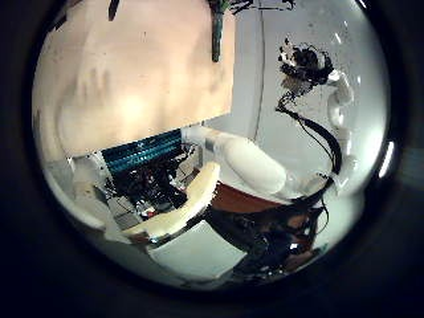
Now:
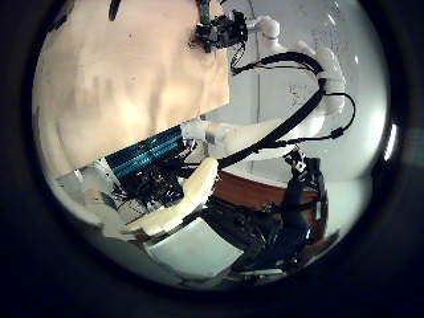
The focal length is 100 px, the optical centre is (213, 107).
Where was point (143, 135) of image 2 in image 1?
[144, 134]
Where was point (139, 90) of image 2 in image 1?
[145, 90]
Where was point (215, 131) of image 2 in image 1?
[215, 139]
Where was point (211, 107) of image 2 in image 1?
[213, 115]
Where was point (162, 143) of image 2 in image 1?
[160, 144]
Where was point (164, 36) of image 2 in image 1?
[175, 40]
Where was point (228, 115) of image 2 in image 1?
[227, 125]
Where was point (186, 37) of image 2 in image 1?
[195, 43]
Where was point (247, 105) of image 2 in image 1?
[247, 116]
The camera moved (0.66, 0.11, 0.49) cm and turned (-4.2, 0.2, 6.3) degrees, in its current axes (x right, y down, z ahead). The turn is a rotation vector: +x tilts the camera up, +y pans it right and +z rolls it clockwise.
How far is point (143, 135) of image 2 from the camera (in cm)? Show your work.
In image 1: (144, 134)
Lens distortion: too large to triangulate
Depth ≈ 26.0 cm
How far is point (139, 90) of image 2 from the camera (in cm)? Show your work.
In image 1: (145, 90)
Lens distortion: too large to triangulate
Depth ≈ 24.2 cm
